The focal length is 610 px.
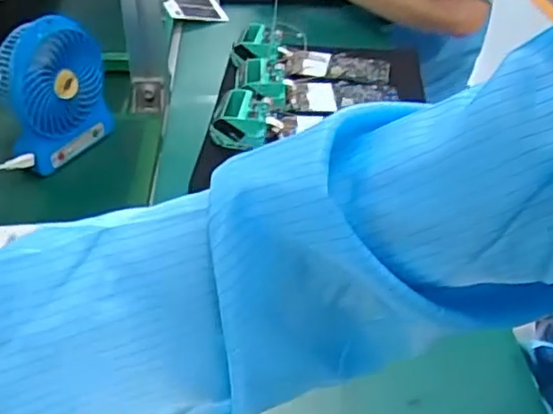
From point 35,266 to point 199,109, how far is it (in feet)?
1.80

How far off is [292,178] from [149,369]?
0.335 ft

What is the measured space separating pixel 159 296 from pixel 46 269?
0.05 m

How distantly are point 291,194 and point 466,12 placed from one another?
25.23 inches

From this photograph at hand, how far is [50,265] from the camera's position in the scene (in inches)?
9.64

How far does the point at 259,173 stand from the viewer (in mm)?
241

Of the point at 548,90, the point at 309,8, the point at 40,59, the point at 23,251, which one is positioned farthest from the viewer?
the point at 309,8

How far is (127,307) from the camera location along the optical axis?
248mm

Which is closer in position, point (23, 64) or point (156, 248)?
point (156, 248)

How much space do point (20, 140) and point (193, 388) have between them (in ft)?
1.26

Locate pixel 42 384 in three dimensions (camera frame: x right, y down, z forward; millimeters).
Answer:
(-95, 72, 244)

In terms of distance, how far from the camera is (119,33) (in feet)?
3.38

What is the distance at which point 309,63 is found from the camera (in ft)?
2.53

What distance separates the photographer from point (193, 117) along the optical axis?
776 millimetres

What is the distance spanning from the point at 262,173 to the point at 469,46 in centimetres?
82.4

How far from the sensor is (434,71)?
983 millimetres

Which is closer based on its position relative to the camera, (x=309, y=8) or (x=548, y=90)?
(x=548, y=90)

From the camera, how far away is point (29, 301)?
0.791 feet

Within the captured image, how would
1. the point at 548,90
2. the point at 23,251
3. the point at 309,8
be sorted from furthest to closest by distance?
the point at 309,8
the point at 23,251
the point at 548,90

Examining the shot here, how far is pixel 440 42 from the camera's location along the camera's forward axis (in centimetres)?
93.1

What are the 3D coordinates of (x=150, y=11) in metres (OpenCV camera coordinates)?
(-0.183, -0.284, 0.895)

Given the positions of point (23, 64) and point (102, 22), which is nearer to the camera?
point (23, 64)

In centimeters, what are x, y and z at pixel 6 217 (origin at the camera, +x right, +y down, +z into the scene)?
(-27.8, 1.1, 62.6)
